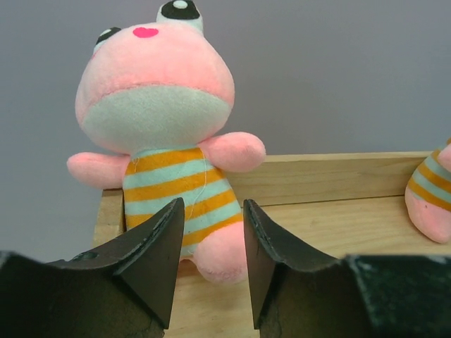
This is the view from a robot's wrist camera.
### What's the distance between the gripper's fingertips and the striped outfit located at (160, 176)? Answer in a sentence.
The distance separating the striped outfit located at (160, 176) from the fingertips is 4.9 cm.

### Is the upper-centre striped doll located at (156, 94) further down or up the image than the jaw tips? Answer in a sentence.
In the image, the upper-centre striped doll located at (156, 94) appears further up.

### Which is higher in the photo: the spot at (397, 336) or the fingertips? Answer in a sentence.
The fingertips are higher in the photo.

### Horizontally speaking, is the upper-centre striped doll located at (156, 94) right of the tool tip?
No

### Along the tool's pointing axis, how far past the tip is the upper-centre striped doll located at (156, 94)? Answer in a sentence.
To be level with the upper-centre striped doll located at (156, 94), the gripper must still advance 5.5 cm.

